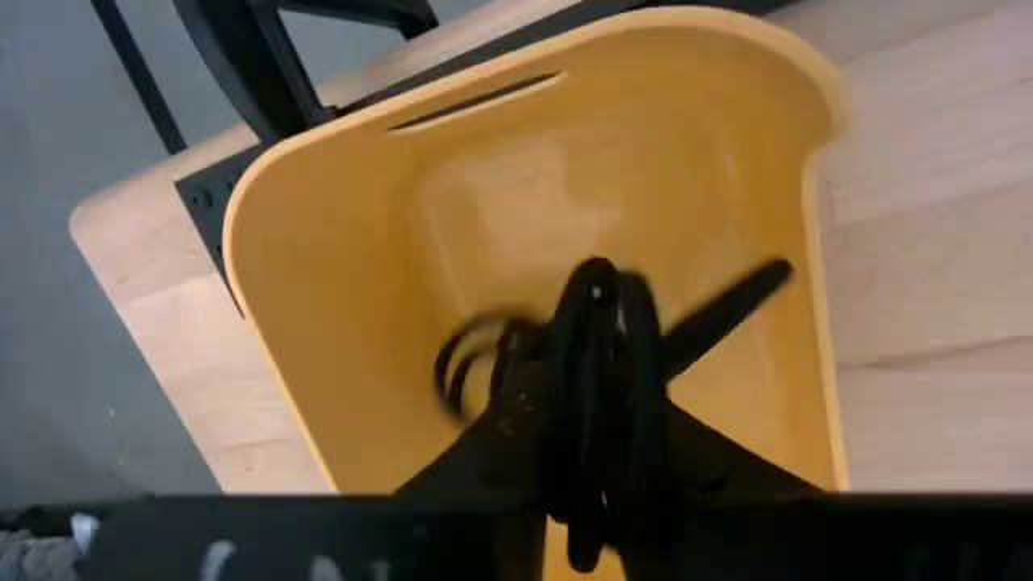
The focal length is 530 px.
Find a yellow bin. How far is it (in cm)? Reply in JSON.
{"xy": [618, 144], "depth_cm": 17.1}
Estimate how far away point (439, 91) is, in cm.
11.0
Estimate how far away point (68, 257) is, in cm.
153.5
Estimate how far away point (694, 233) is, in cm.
17.5
